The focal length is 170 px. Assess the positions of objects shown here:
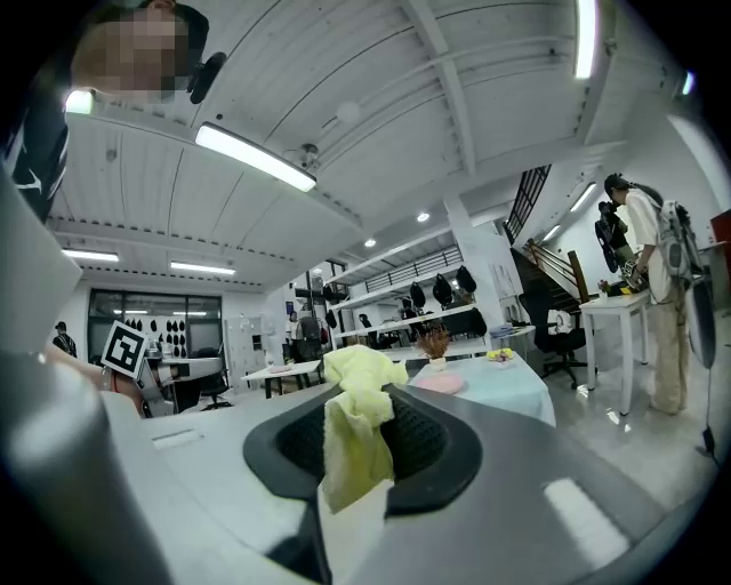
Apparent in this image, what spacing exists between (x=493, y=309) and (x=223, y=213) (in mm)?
3608

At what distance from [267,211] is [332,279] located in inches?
54.21

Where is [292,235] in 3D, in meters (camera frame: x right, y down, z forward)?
(-1.266, -1.071, 2.876)

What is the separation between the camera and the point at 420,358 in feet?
5.521

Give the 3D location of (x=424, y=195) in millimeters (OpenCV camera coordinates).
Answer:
(913, -1498, 2299)

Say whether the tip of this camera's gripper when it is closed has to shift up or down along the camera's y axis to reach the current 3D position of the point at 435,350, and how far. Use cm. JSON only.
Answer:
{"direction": "down", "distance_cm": 28.0}

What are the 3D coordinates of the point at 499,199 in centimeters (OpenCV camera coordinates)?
(437.7, -309.5, 425.5)

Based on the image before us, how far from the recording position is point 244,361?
11.552 ft

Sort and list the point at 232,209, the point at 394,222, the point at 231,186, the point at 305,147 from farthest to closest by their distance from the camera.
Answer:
the point at 394,222, the point at 232,209, the point at 231,186, the point at 305,147

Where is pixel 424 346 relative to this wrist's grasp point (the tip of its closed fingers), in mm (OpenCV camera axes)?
(389, 270, 920)

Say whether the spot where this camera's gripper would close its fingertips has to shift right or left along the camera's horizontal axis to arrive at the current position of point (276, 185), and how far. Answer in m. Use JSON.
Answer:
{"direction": "left", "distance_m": 0.957}

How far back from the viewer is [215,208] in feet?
5.648

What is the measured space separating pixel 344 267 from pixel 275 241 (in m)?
6.010

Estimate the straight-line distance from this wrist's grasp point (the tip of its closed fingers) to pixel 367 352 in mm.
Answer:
19

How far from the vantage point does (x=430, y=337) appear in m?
1.059

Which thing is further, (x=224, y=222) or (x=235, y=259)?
(x=235, y=259)

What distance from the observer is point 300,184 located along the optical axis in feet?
5.002

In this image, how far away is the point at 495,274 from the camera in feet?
11.604

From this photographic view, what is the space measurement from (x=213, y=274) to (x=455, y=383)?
16.047 ft

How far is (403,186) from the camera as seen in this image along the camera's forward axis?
226.5cm

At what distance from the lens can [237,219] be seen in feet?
6.801

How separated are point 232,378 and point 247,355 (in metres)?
0.652

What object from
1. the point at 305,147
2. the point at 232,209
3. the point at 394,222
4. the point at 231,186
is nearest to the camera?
the point at 305,147

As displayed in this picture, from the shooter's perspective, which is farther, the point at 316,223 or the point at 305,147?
the point at 316,223

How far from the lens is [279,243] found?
3002 mm

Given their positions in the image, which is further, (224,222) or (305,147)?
(224,222)

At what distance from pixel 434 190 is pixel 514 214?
492.7cm
